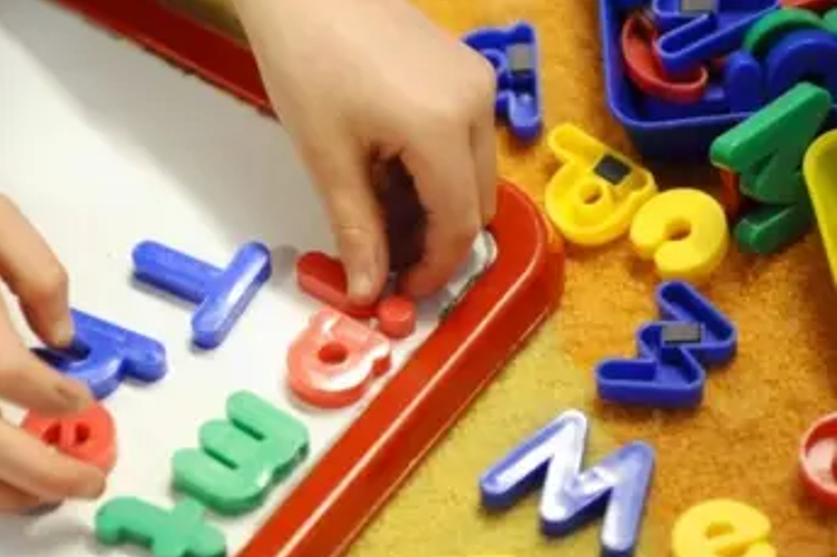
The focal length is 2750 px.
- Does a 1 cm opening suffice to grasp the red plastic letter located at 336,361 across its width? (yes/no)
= no
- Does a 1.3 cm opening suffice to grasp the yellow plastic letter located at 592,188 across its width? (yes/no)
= no
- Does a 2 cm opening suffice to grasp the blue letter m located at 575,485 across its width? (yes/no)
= no
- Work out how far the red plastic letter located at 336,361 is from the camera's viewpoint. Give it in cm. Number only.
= 69.5
